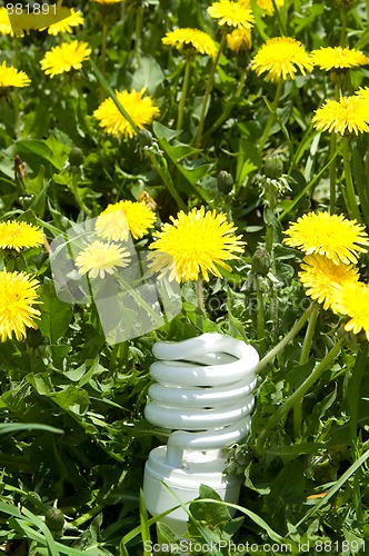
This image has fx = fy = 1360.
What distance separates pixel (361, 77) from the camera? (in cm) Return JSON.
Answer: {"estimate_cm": 91.2}
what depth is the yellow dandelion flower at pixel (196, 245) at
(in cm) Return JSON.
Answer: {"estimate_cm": 65.6}
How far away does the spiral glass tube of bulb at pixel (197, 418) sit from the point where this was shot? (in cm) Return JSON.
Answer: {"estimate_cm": 64.1}
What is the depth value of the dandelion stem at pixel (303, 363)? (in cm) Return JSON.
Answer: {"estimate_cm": 67.4}
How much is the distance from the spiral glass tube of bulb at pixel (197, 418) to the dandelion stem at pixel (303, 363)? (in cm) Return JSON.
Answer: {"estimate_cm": 6.7}
